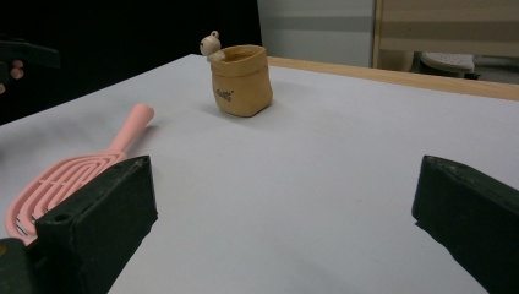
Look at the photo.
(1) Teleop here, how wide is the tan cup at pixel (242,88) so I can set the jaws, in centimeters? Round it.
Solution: 7 centimeters
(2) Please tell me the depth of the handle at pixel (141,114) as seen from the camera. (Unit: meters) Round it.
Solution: 0.35 meters
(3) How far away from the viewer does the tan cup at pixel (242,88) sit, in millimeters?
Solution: 332 millimeters
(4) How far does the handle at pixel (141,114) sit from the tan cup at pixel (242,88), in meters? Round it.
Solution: 0.14 meters
